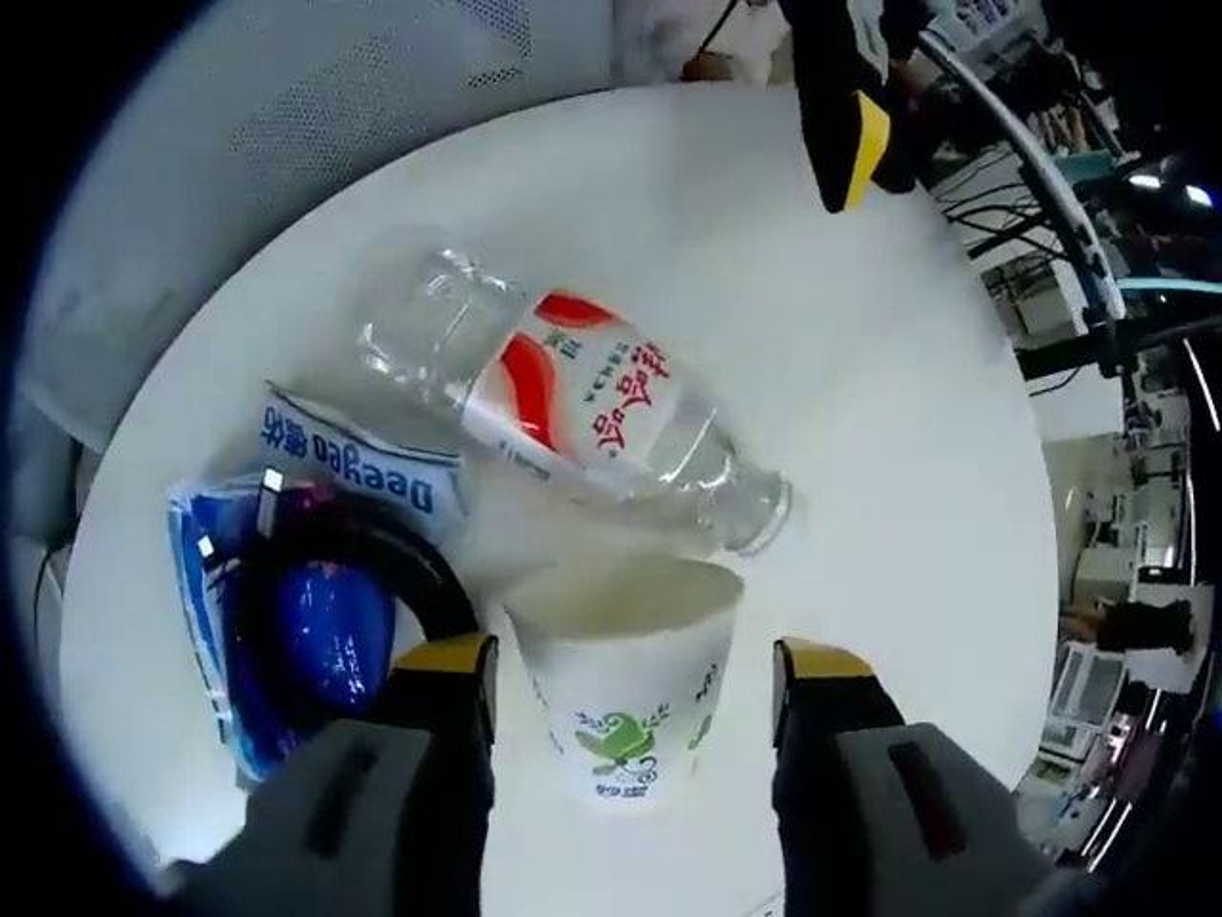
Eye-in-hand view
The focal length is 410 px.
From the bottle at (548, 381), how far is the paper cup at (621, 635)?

I get 2.5in.

